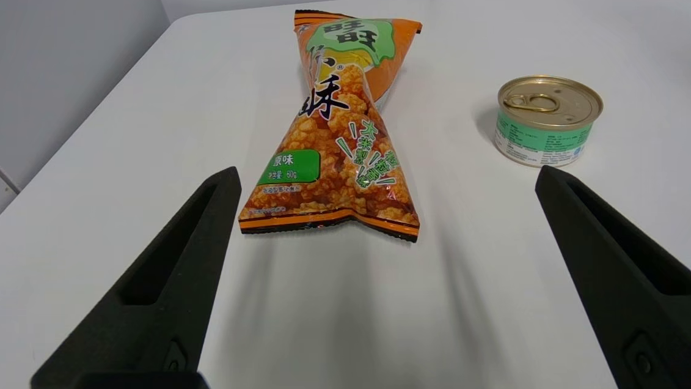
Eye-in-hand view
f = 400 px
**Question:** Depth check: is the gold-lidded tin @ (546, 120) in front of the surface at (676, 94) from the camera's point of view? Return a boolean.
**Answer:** True

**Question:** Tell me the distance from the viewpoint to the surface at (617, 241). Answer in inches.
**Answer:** It's roughly 3.4 in from the lens.

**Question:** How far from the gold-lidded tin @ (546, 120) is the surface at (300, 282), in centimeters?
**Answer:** My estimate is 18.3 cm.

